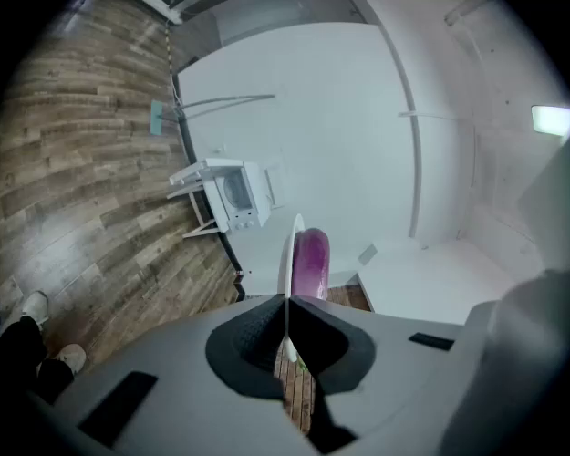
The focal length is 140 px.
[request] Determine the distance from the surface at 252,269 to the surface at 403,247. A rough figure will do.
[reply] 1.70 m
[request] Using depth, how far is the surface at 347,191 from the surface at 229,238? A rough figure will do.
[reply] 1.23 m
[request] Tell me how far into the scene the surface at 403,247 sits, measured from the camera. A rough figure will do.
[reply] 1.19 m
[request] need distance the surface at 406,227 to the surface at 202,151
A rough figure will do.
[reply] 2.10 m
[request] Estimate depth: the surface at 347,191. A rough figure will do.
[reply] 1.08 m
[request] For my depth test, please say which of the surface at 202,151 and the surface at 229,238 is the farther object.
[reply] the surface at 229,238
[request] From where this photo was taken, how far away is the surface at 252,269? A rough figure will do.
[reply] 1.54 m
